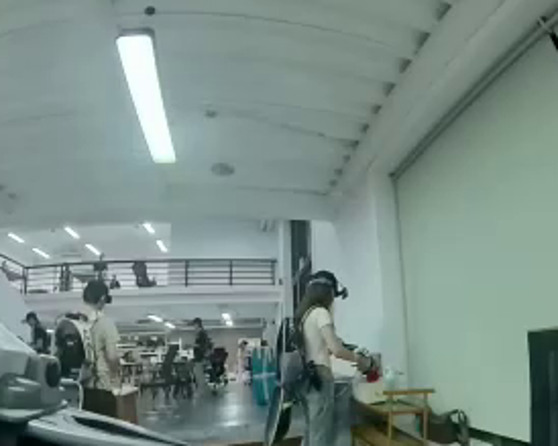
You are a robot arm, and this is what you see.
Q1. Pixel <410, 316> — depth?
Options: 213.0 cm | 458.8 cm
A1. 213.0 cm

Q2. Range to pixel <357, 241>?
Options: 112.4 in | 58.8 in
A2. 112.4 in

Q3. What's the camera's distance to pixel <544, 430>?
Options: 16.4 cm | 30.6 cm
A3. 30.6 cm

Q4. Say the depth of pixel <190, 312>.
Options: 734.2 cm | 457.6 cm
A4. 457.6 cm

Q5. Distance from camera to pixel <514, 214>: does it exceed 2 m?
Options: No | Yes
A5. No

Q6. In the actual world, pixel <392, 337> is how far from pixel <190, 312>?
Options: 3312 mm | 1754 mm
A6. 3312 mm

